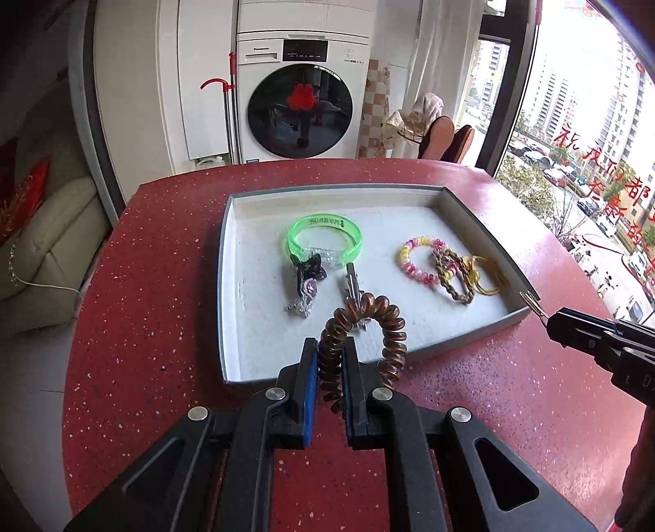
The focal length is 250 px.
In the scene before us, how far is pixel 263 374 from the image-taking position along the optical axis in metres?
0.17

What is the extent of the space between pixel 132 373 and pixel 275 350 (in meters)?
0.13

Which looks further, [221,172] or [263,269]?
[221,172]

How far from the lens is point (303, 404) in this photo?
0.248 ft

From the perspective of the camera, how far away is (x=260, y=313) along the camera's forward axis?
7.97 inches

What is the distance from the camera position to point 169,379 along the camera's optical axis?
157mm

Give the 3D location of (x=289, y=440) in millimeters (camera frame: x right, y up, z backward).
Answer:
(-13, -50, -67)

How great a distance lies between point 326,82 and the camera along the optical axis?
0.89 meters

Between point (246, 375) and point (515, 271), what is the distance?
0.931 feet

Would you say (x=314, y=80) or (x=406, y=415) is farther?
(x=314, y=80)

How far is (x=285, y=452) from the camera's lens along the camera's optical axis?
0.14 m

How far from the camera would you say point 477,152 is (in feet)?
3.34

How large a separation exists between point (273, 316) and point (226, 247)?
0.08 meters

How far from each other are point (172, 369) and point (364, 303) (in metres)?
0.16

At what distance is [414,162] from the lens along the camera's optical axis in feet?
1.50

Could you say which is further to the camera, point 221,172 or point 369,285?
point 221,172

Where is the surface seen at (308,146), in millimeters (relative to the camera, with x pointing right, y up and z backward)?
(-110, 665, -1129)

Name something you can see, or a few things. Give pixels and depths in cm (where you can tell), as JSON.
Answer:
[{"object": "beige sofa", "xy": [41, 229]}, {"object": "large window", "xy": [594, 122]}, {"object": "white washing machine", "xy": [301, 98], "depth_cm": 92.1}, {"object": "green bangle", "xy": [323, 240]}, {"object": "pink-yellow coil bracelet", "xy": [417, 262]}, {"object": "grey tray", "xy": [229, 286]}]
